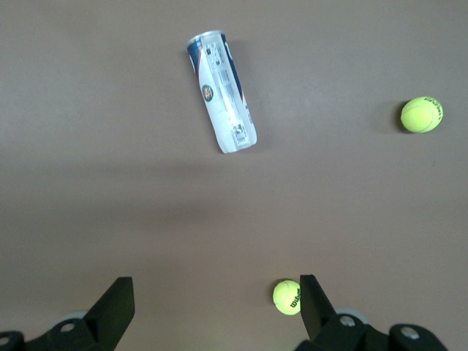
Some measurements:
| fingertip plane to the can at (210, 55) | 353mm |
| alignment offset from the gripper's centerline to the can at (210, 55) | left by 30mm and up by 231mm |
